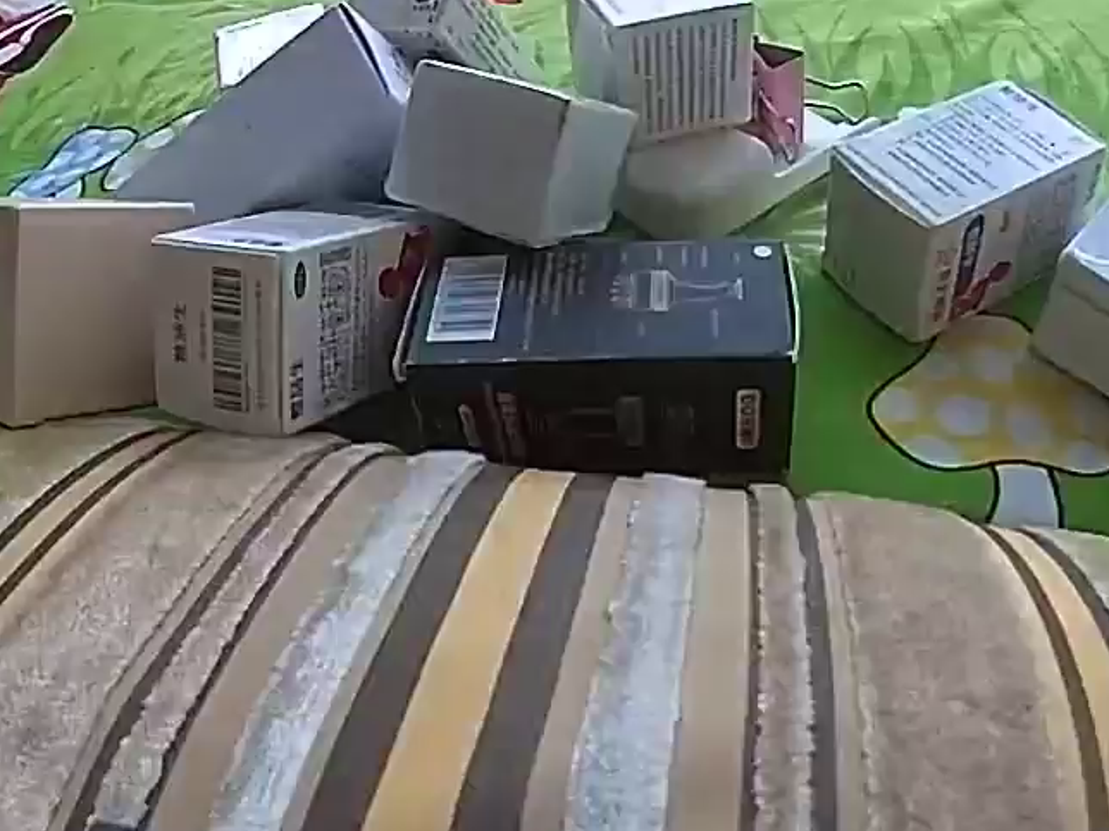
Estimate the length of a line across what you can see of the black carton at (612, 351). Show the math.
Physical size ≈ 8.5 cm
Edge pixels: (400, 338), (797, 364)
Size in the image = √((797 − 400)² + (364 − 338)²) = 398 px
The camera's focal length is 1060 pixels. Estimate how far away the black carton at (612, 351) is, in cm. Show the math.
Depth = focal length × physical size ÷ size in the image = 1060 × 8.5 ÷ 398 = 22.6 cm
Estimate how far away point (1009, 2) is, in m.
0.370
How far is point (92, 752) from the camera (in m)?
0.121
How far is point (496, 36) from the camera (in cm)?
28.9
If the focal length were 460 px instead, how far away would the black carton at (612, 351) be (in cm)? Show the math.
Depth = focal length × physical size ÷ size in the image = 460 × 8.5 ÷ 398 = 9.8 cm
